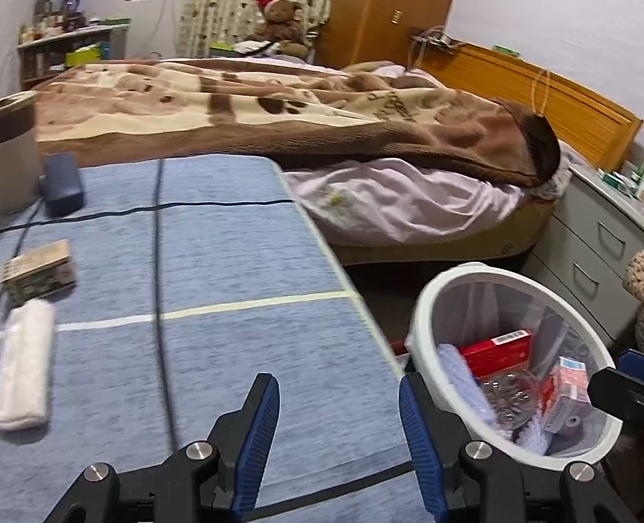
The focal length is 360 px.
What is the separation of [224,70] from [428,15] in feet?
4.260

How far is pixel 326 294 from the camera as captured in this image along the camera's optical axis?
0.299 meters

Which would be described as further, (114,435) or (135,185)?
(135,185)

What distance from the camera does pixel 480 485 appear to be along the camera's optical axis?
6.2 centimetres

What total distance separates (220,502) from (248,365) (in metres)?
0.172

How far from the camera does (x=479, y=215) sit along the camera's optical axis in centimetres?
73.6

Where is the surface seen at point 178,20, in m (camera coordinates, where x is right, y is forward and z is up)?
(-1.049, 1.996, 1.753)

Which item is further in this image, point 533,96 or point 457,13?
point 457,13

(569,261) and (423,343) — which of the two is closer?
(423,343)

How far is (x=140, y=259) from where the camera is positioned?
0.959ft

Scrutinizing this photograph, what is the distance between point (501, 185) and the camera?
0.791 m

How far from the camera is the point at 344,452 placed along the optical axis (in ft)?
0.628

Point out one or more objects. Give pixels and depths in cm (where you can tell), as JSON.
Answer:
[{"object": "dark blue case", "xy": [63, 184], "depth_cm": 33.4}, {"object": "bed", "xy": [344, 120]}, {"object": "white rolled cloth", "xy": [24, 367]}, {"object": "red box", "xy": [497, 350], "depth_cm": 36.2}, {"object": "grey cup", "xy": [8, 150]}, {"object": "white trash bin", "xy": [424, 315], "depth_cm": 29.1}]

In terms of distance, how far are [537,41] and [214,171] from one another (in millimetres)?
1668

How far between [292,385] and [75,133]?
752 millimetres

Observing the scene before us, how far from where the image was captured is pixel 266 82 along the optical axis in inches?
42.60

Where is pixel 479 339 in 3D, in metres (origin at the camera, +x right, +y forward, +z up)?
(0.189, 0.392, -0.092)

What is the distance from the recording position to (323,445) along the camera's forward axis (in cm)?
19.4
